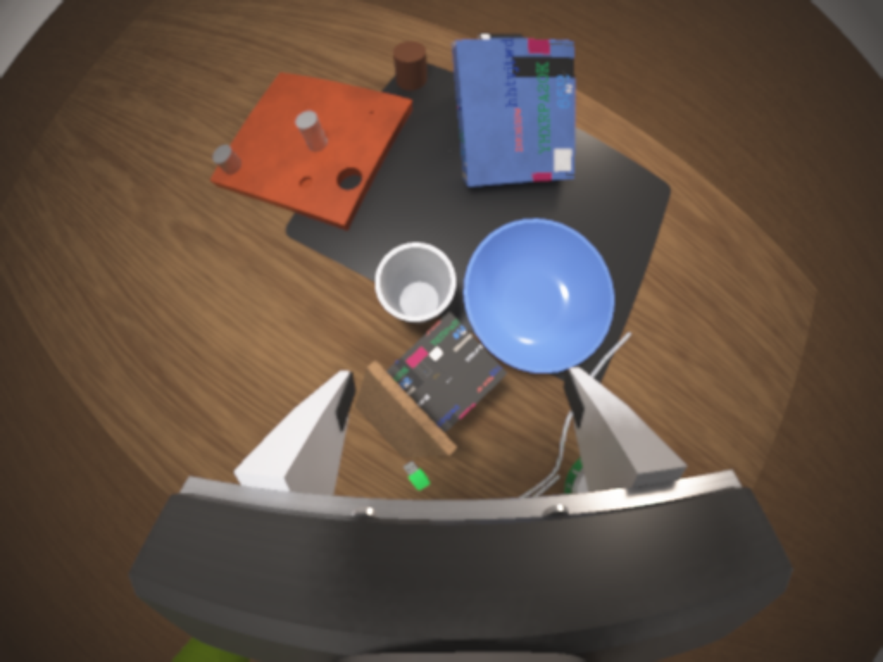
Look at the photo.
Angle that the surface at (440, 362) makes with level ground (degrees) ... 0
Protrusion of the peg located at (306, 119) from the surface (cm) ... 5.2
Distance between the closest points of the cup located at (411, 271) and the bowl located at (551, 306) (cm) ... 1.6
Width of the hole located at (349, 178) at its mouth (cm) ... 3.1
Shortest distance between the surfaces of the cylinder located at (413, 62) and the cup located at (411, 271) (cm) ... 26.2
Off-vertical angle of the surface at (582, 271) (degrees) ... 38
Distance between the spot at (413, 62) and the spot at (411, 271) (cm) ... 27.0
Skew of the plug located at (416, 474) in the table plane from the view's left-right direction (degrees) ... 55
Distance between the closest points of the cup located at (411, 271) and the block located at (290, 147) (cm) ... 9.1
